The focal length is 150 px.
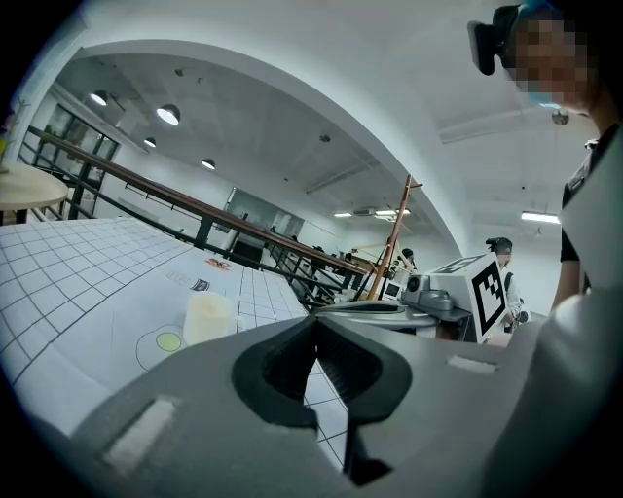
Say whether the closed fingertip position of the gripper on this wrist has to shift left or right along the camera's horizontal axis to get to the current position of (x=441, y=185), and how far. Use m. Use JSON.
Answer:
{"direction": "right", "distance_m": 1.917}

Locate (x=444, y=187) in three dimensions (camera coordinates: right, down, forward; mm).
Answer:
(2045, -946, 1770)

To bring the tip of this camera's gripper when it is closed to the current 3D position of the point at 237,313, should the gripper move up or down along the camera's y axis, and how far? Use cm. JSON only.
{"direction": "down", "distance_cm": 13.0}

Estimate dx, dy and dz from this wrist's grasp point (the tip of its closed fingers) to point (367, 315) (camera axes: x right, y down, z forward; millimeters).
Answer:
(38, 6, 7)

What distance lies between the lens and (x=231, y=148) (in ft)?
13.830

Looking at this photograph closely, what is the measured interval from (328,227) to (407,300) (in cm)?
587.7

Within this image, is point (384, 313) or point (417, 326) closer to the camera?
point (417, 326)

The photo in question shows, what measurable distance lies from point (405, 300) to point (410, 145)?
6.513ft

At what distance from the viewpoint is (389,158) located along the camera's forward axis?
1.237 metres

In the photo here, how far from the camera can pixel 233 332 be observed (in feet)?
0.937

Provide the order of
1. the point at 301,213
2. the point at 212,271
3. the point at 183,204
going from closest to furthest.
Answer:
1. the point at 212,271
2. the point at 183,204
3. the point at 301,213

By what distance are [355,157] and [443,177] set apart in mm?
2074

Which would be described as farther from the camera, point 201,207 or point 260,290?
point 201,207

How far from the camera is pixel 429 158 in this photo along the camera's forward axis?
1.529m

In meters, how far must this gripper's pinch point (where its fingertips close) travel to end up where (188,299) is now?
0.395

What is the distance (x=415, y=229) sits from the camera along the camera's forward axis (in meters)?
4.499

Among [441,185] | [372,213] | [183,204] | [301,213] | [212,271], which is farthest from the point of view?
[301,213]

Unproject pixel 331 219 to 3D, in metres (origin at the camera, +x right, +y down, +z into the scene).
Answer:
(0.708, -1.147, 5.925)

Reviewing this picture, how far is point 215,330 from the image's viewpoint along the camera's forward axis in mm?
206

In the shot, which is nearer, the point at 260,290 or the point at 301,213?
the point at 260,290

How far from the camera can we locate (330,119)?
1063 mm

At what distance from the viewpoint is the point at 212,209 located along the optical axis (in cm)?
75.1

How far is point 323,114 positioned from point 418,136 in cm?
132.0

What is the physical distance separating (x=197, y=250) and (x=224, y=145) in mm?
5663

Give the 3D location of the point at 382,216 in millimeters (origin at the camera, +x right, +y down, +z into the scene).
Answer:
(2115, -964, 4299)

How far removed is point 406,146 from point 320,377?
201.4cm

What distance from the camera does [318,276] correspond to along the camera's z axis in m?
2.214
